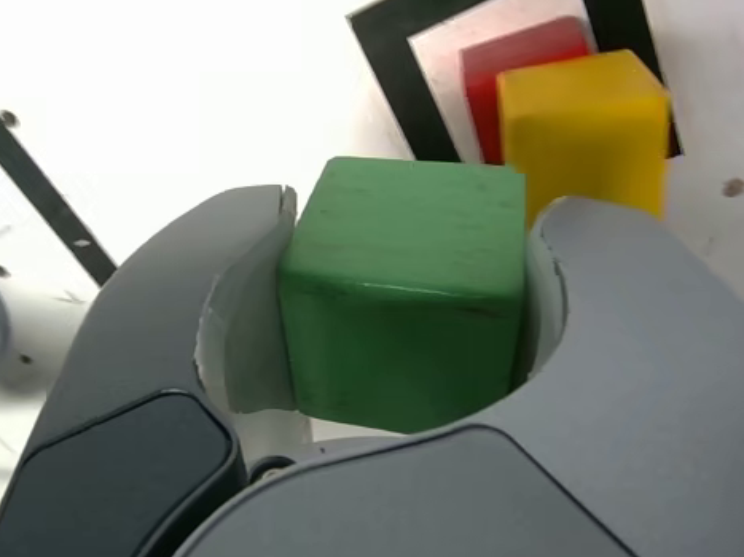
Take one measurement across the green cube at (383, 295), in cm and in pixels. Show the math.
Physical size: about 3.8 cm
Edges: (280, 290), (525, 302)
Apparent size = sqrt((525 - 280)^2 + (302 - 290)^2) = 245 px
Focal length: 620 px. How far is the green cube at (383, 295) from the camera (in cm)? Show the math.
Depth = focal length * physical size / apparent size = 620 * 3.8 / 245 = 9.6 cm
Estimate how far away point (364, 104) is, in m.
0.259
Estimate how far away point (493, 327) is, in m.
0.094
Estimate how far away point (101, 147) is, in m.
0.297
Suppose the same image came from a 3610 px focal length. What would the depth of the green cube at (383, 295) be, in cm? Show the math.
Depth = focal length * physical size / apparent size = 3610 * 3.8 / 245 = 56.0 cm
